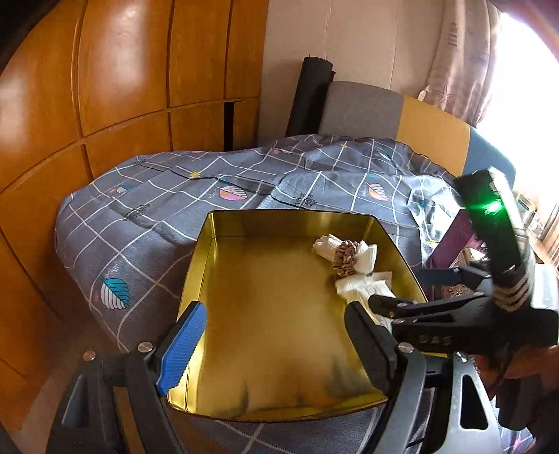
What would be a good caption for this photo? A gripper reaches towards a gold tray holding a few small items on a bed.
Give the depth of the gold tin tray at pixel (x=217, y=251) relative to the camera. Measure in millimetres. 321 millimeters.
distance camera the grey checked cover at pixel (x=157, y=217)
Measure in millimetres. 378 millimeters.
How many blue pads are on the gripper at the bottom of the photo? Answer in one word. Two
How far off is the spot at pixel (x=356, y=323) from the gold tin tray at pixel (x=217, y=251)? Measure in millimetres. 260 millimeters.
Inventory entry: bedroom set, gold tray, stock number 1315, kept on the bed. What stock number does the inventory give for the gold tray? The stock number given for the gold tray is 1315.
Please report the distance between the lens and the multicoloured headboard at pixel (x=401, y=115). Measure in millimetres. 740 millimeters.
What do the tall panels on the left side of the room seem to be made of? They seem to be made of polished wood.
